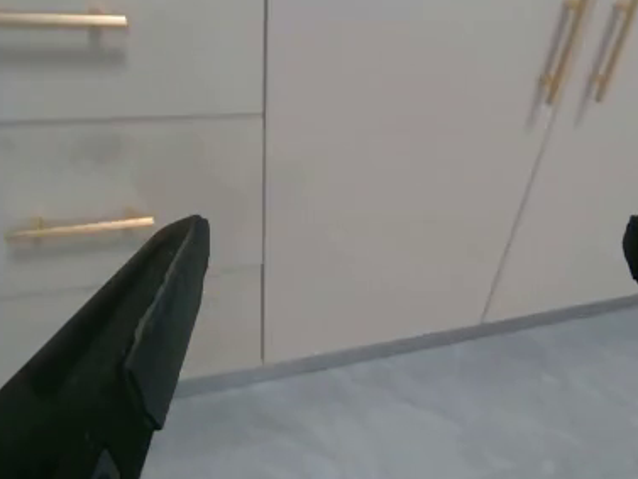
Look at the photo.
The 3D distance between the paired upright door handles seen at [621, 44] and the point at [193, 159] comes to 56.0 cm.
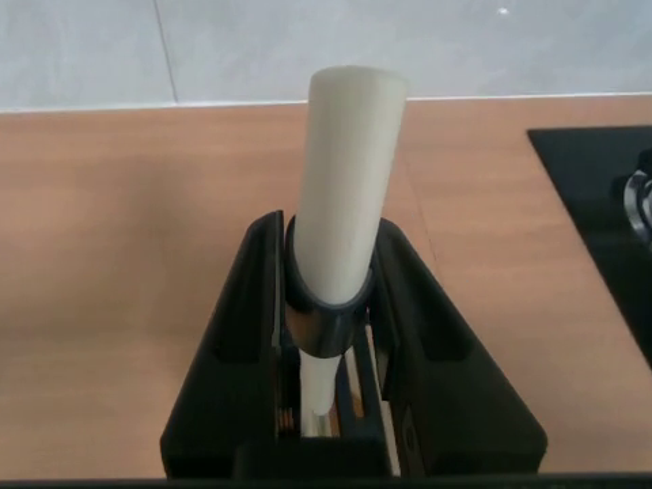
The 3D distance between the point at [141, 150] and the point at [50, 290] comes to 22.1 cm.
